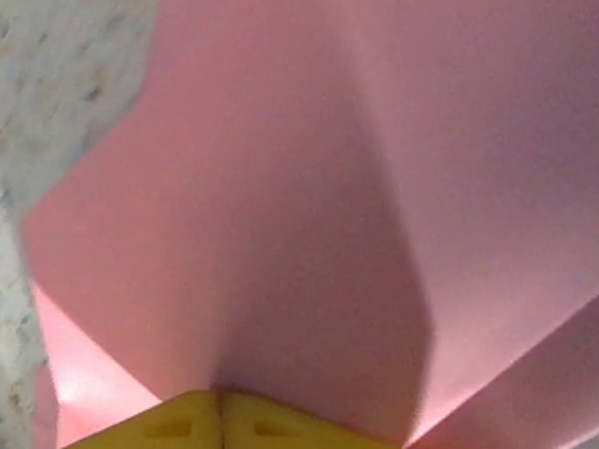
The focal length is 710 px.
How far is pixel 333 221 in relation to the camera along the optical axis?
0.077 m

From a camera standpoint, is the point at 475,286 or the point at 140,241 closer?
the point at 475,286

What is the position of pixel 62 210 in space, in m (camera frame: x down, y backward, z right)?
(-0.002, -0.104, -0.036)

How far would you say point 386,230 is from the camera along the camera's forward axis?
0.243 feet

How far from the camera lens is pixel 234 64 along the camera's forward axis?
0.079m

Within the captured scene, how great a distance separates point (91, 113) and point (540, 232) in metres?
0.061

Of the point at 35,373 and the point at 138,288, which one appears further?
the point at 35,373

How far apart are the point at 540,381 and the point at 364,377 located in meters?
0.018

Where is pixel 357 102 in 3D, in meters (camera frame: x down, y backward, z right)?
(-0.012, -0.072, 0.006)

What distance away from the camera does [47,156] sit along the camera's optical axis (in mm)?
104

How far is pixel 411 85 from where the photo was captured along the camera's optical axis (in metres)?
0.068

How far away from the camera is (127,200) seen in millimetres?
94

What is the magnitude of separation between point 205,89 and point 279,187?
0.015m

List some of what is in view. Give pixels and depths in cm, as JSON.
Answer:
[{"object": "paper", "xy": [449, 85], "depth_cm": 6.6}]

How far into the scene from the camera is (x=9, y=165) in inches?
4.31

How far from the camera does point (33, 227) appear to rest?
0.110m

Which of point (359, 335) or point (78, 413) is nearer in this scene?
point (359, 335)
